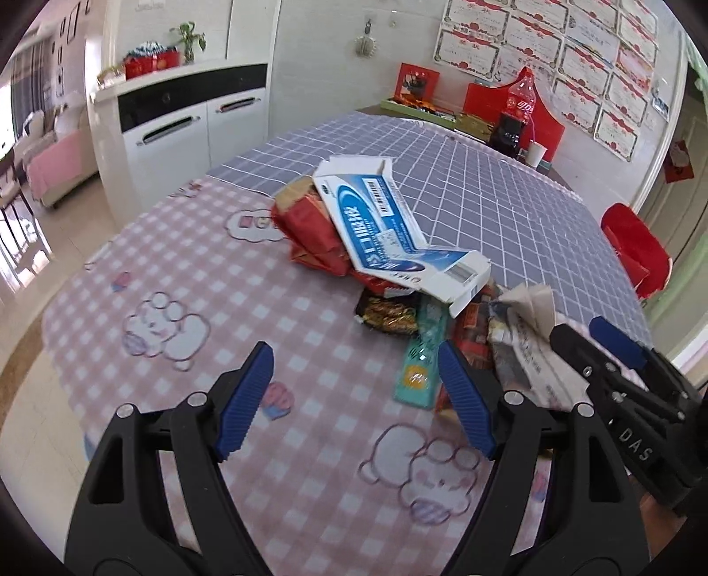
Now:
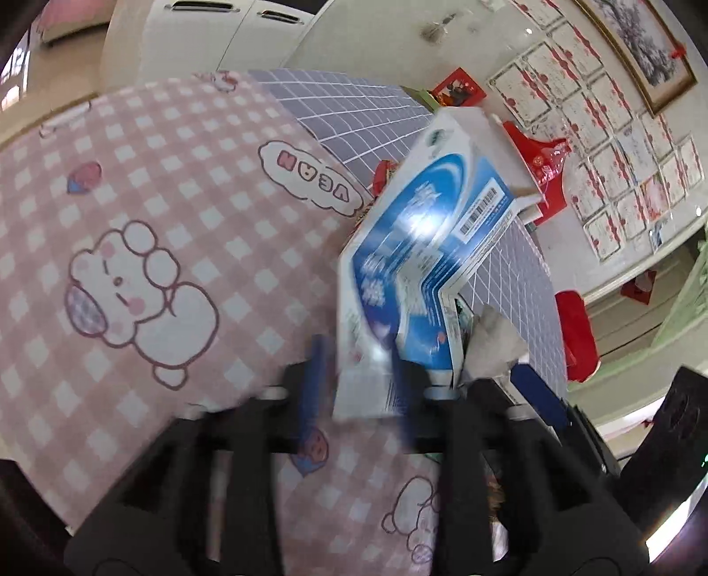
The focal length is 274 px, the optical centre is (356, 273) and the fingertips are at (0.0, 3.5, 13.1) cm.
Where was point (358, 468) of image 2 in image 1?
[323, 414]
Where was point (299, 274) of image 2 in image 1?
[261, 288]
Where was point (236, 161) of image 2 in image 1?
[210, 238]
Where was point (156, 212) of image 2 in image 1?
[166, 283]
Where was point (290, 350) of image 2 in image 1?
[257, 334]
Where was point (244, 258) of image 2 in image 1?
[222, 290]
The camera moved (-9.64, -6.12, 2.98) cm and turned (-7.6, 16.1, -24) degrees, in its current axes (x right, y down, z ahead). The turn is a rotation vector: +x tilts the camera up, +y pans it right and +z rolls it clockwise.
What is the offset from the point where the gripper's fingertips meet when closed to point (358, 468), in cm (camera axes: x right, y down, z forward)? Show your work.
Same point in image 1: (323, 414)
Lens distortion: too large to triangulate
Depth by eye: about 12.2 cm
Right of the camera: about 0.1 cm
Down from the camera: about 10.7 cm
Offset = (right, down, depth) - fingertips = (0.1, 10.7, 12.2) - (0.0, 3.5, 13.1) = (0.1, 7.2, -0.9) cm
Between the fingers? no
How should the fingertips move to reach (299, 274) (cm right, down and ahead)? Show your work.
Same point in image 1: (261, 288)
Lens distortion: small
Corrected for the turn = (261, 288) rotated by (7.6, -16.1, 24) degrees = (174, 187)
Parallax in x = 174 - 299 = -125 px
Pixels from centre = 174 - 356 = -182 px
Depth = (focal length * move right - pixels from centre * move ahead) / parallax = (274 * (-9.64) - (-182) * 2.98) / (-125) = (-2641.36 - (-542.36)) / (-125) = -2099 / (-125) = 16.8 cm
Right of the camera = (x - centre x) * depth / focal length = (299 - 356) * 16.8 / 274 = -3.5 cm
Down from the camera = (y - centre y) * depth / focal length = (274 - 273) * 16.8 / 274 = 0.1 cm
Offset = (right, down, depth) - fingertips = (-3.5, 0.1, 16.8) - (0.0, 3.5, 13.1) = (-3.5, -3.4, 3.7) cm
Between the fingers? no
